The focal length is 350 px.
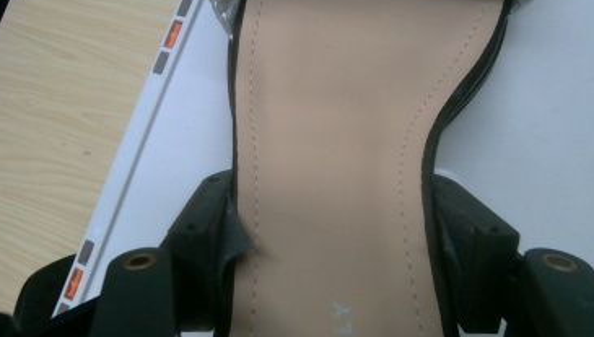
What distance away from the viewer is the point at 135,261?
6.7 centimetres

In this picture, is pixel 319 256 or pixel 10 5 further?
pixel 10 5

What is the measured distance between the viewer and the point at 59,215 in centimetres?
35.7

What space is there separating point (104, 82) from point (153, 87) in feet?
0.847

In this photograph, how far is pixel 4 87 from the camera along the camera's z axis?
0.395 meters

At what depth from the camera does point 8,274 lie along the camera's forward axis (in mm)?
363

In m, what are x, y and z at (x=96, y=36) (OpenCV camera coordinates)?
(-0.214, -0.141, 0.374)

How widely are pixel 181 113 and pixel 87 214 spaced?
26.5 centimetres

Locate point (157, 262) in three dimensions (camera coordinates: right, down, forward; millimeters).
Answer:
(-26, 18, 66)

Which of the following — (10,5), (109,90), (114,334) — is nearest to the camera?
(114,334)

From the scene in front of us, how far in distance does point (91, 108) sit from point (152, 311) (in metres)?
0.374

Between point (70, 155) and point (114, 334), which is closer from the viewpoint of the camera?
point (114, 334)

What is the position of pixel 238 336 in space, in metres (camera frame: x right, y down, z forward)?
(-0.013, 0.037, 0.078)

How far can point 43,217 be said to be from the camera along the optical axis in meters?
0.362

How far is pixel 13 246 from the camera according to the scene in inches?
14.41

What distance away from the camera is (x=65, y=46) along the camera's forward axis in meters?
0.382

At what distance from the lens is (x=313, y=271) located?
3.29 inches

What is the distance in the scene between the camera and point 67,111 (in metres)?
0.371

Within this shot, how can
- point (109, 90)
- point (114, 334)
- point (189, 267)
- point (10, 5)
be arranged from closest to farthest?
1. point (114, 334)
2. point (189, 267)
3. point (109, 90)
4. point (10, 5)

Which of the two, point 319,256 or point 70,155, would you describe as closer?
point 319,256

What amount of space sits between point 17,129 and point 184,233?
42.9 centimetres

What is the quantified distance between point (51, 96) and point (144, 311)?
0.417m
